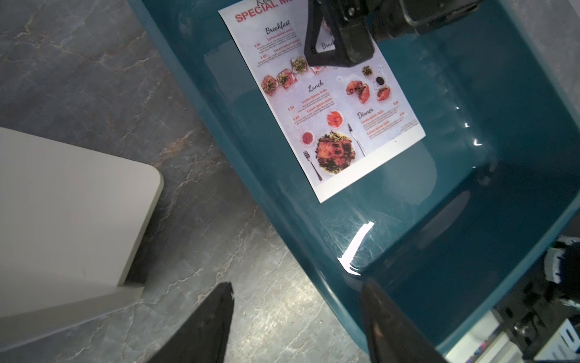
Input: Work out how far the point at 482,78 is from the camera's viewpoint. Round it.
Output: Around 0.20 meters
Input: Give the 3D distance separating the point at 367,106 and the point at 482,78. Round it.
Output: Around 0.11 meters
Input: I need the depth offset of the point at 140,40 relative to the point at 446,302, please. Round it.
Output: Around 0.04 meters
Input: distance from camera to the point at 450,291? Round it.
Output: Around 0.16 meters
